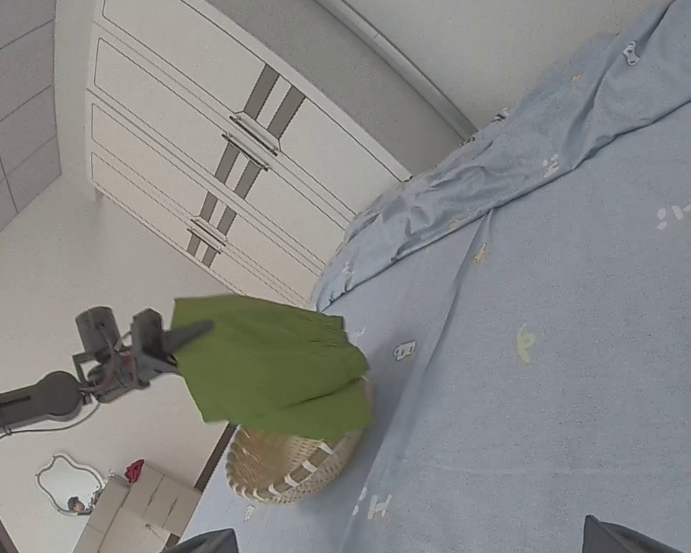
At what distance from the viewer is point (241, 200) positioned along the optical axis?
1.830m

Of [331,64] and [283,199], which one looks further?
[283,199]

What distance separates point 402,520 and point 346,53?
1590 millimetres

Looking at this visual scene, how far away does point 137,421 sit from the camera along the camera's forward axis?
294.0 cm

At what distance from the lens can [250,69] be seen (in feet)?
4.251

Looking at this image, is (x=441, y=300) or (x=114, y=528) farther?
(x=114, y=528)

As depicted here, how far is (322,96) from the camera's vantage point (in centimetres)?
126.4

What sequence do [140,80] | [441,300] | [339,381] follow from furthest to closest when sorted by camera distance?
1. [140,80]
2. [441,300]
3. [339,381]

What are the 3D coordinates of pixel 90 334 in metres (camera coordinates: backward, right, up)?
(-0.428, -0.325, -0.060)

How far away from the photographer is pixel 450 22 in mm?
1333

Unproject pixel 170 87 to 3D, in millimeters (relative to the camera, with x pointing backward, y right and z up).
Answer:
(-1489, -746, 811)

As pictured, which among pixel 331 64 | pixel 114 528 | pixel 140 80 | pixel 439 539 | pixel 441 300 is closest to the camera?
pixel 439 539

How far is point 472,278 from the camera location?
0.523m

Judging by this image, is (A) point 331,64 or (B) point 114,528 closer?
(A) point 331,64

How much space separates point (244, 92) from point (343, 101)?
0.390 m

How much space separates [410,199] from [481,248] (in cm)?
36.4

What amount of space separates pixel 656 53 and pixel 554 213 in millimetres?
308

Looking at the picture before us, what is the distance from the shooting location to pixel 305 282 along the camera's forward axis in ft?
6.922

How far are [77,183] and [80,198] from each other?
0.170 m

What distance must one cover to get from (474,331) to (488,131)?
73.6 cm

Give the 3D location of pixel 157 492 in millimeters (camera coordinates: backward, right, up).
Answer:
(-2592, -1607, -1674)

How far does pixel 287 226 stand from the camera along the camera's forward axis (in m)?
1.826

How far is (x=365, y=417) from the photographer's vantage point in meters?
0.438
